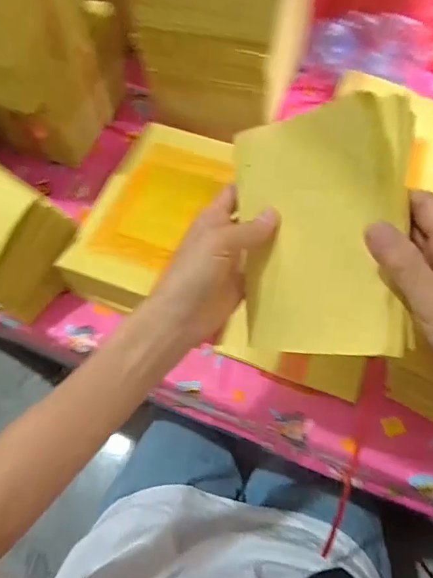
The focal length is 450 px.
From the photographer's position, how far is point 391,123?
0.910 ft

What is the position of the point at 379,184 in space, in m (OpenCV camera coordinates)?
(0.099, -0.063, 0.275)

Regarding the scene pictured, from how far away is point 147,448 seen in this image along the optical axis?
655 mm

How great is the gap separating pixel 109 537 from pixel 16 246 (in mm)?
344

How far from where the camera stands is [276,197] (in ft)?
1.04

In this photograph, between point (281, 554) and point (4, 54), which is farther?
point (281, 554)

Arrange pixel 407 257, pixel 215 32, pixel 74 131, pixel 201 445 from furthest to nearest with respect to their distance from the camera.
pixel 201 445
pixel 74 131
pixel 215 32
pixel 407 257

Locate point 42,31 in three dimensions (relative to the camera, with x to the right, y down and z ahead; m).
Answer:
(-0.182, -0.269, 0.472)

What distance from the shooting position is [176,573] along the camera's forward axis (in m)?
0.46

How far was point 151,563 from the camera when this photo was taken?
1.573 feet

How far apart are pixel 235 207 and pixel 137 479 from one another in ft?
1.41

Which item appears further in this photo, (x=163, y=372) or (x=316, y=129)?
(x=163, y=372)

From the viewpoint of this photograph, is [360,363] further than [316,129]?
Yes

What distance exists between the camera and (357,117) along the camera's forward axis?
271 millimetres

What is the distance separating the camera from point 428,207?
0.28 meters

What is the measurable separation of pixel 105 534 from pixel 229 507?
0.15 m

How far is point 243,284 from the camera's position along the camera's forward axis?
0.35m

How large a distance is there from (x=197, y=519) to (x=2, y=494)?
0.30 m

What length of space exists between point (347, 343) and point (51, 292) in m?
0.35

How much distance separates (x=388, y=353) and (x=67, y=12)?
0.47 m

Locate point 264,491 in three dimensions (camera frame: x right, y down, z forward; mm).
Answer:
(66, 281, 629)

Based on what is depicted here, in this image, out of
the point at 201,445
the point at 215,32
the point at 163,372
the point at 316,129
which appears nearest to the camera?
the point at 316,129

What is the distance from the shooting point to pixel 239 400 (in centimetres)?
47.7
